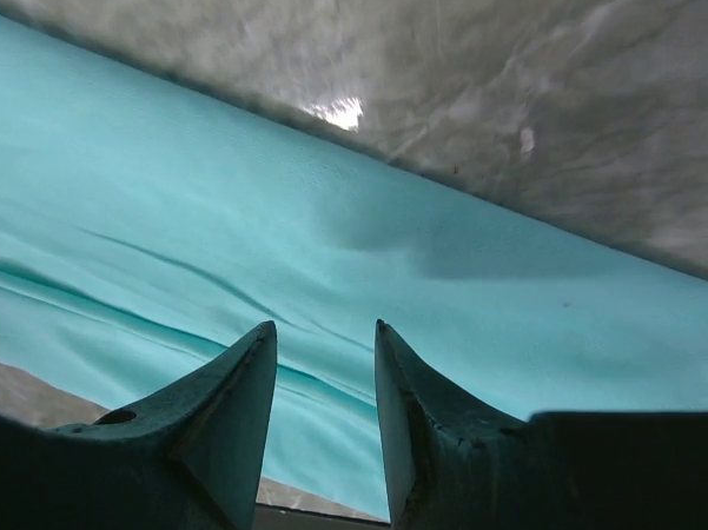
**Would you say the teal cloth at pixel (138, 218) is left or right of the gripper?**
left

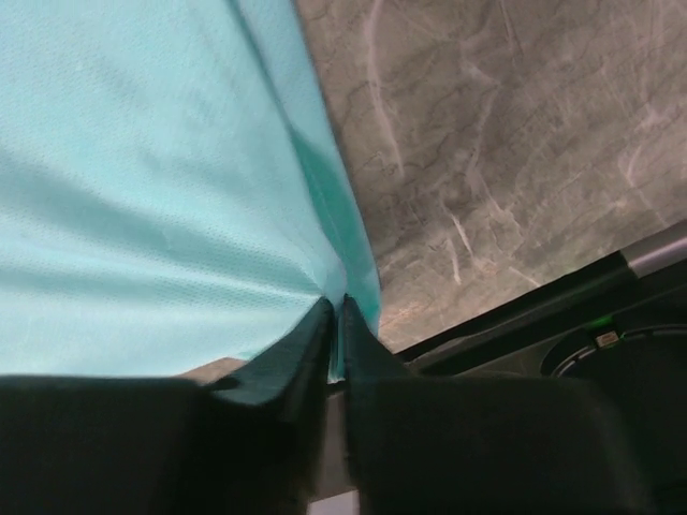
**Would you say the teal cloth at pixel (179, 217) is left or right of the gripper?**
left

